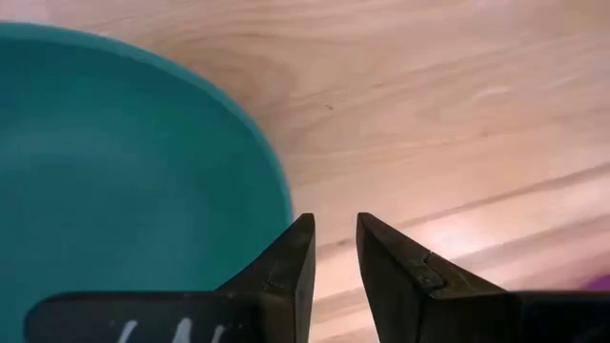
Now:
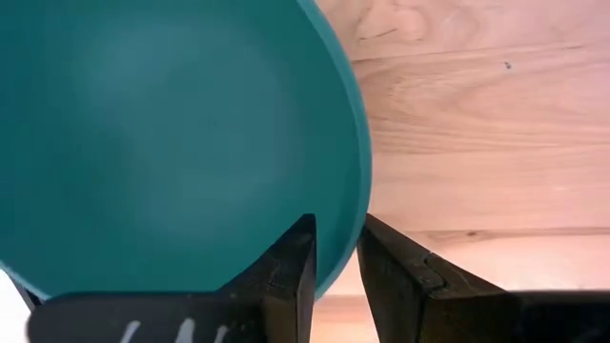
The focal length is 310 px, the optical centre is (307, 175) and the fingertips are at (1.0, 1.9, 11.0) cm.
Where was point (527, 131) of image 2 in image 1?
[360, 155]
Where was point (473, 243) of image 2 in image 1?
[342, 251]
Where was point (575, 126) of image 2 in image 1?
[395, 144]
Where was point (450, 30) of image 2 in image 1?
[270, 84]
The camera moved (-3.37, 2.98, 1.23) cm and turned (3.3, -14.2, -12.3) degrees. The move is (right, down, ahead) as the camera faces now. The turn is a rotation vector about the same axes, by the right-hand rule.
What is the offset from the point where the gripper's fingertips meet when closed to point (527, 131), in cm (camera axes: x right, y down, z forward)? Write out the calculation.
In image 1: (360, 155)
Lens distortion: small
Without the rotation = (360, 155) rotated by (-3.3, 14.2, 12.3) degrees = (445, 193)
Shift in x = 445 - 527 = -82 px
Pixels from centre = 445 - 307 = 138 px
Depth = (focal length × move right - pixels from centre × move ahead) / shift = (310 × (-3.37) - 138 × 1.23) / (-82) = (-1044.7 - 169.74) / (-82) = -1214.44 / (-82) = 14.8 cm
Right of the camera ≈ 10.7 cm
Down from the camera ≈ -2.1 cm
Offset = (right, down, depth) - fingertips = (10.7, -2.1, 14.8) - (1.0, 1.9, 11.0) = (9.7, -4.0, 3.8) cm
Between the fingers? no
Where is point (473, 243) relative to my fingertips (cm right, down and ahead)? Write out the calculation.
In image 1: (342, 251)
Lens distortion: small
Without the rotation = (342, 251) rotated by (-3.3, 14.2, 12.3) degrees = (404, 290)
Shift in x = 404 - 473 = -69 px
Pixels from centre = 404 - 307 = 97 px
Depth = (focal length × move right - pixels from centre × move ahead) / shift = (310 × (-3.37) - 97 × 1.23) / (-69) = (-1044.7 - 119.31) / (-69) = -1164.01 / (-69) = 16.9 cm
Right of the camera = (x - centre x) × depth / focal length = (473 - 307) × 16.9 / 310 = 9.0 cm
Down from the camera = (y - centre y) × depth / focal length = (243 - 175) × 16.9 / 310 = 3.7 cm
Offset = (right, down, depth) - fingertips = (9.0, 3.7, 16.9) - (1.0, 1.9, 11.0) = (8.0, 1.8, 5.9) cm
Between the fingers? no
